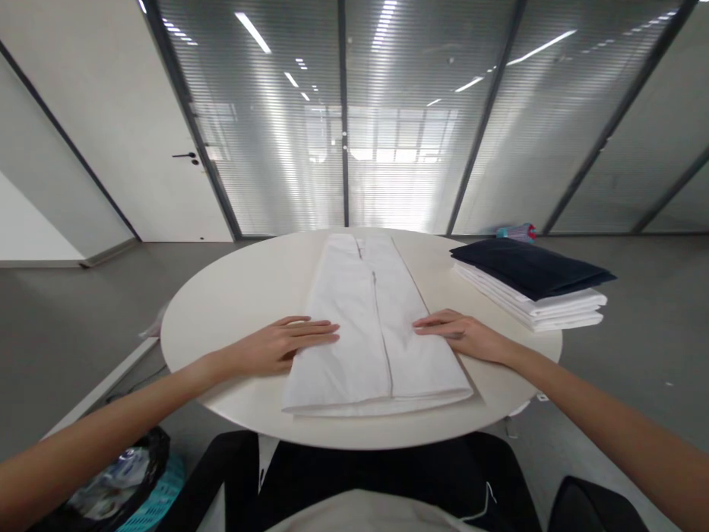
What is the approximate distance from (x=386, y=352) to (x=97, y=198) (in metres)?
3.081

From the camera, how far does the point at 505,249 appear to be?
0.495 metres

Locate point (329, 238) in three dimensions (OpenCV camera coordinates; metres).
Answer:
(-0.080, -0.119, 0.772)

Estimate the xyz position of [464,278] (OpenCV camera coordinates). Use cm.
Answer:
(25.7, 3.7, 55.8)

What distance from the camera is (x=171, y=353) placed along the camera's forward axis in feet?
1.292

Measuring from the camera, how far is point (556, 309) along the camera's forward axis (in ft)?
1.338

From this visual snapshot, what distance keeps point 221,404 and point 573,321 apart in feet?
1.867

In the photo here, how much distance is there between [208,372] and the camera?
1.041 feet

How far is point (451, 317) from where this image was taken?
1.286 feet

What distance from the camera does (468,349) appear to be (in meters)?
0.344

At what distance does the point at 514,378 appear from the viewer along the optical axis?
1.038 ft

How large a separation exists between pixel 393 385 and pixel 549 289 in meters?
0.316

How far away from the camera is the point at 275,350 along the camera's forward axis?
0.337 metres

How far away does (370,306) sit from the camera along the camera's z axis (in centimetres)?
45.2

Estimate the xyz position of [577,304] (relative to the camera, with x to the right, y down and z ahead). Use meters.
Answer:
(0.391, 0.088, 0.413)
